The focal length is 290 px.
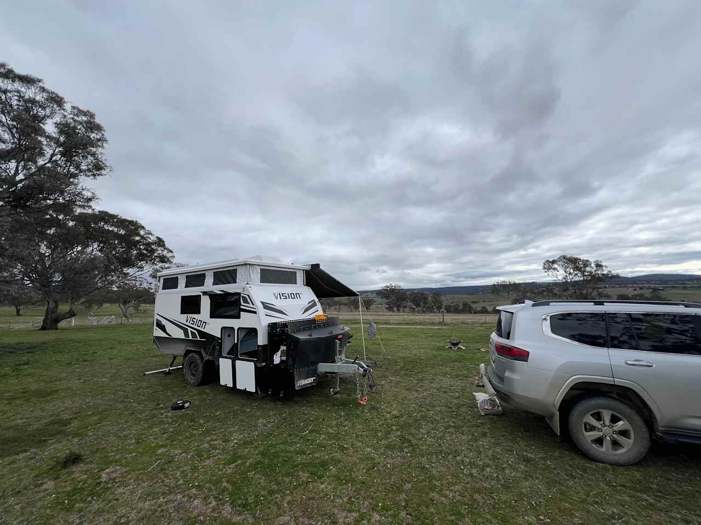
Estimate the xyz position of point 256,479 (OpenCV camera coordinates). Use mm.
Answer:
(-1097, 2521, 3391)

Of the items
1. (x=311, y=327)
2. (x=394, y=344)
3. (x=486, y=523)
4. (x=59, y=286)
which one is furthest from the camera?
(x=59, y=286)

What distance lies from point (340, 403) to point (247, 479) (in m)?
2.71

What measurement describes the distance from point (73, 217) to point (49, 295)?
325 inches

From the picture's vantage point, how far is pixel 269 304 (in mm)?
6148

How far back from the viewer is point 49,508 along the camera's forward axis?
2982mm

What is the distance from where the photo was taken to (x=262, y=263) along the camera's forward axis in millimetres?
6633

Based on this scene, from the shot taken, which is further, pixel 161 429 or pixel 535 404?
pixel 161 429

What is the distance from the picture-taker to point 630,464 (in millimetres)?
3471

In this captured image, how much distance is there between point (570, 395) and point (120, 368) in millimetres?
11639

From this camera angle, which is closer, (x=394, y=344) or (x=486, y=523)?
(x=486, y=523)

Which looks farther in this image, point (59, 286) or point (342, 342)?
point (59, 286)

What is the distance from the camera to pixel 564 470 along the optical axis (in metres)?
3.46

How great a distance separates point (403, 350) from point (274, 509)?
920 centimetres

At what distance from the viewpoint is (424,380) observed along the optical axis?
7.35 metres

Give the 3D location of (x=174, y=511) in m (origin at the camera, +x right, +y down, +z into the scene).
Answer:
(-1.75, 2.48, 2.91)

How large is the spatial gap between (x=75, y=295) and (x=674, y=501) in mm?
25548

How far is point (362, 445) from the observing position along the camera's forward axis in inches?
164

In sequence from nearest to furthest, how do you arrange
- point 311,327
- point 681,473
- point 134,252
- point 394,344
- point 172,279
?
point 681,473
point 311,327
point 172,279
point 394,344
point 134,252

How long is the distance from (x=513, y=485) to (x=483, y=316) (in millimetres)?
37297

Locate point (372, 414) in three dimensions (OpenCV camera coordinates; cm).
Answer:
(39, 276, 528)

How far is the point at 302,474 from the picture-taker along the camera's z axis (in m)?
3.46

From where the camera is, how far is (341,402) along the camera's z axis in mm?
5941
